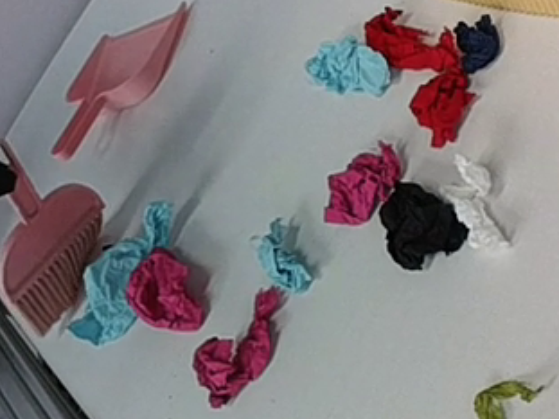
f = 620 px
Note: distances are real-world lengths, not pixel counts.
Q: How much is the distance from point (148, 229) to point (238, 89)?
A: About 145 mm.
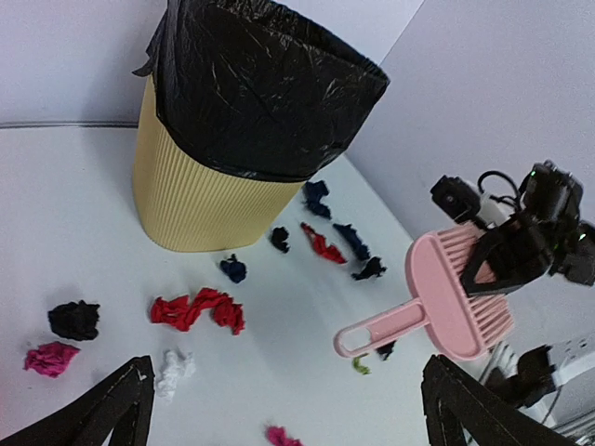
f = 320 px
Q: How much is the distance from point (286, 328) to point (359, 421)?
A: About 162 mm.
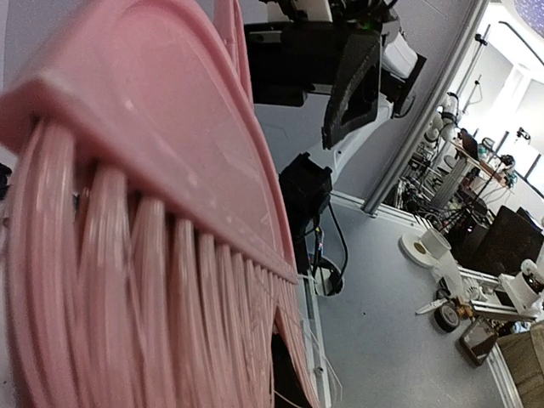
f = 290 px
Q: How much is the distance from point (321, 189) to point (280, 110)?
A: About 243 mm.
